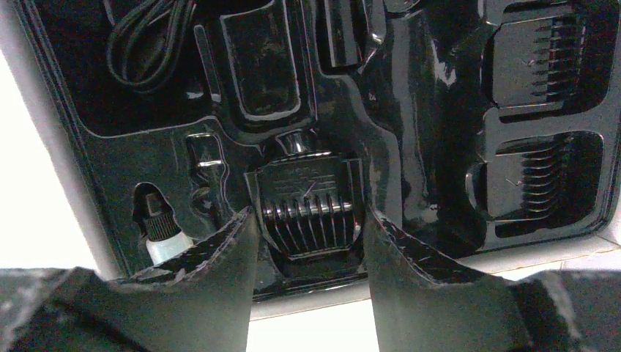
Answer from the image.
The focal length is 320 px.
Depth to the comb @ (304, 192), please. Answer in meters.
I'd say 0.150m.
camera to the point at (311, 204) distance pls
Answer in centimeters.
Estimated at 15.0cm.
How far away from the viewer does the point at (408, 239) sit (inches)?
Maybe 4.0in.
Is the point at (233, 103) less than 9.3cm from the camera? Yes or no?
No.
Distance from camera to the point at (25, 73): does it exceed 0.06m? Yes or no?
Yes.
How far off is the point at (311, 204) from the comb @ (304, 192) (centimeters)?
About 0.7cm, straight-line.
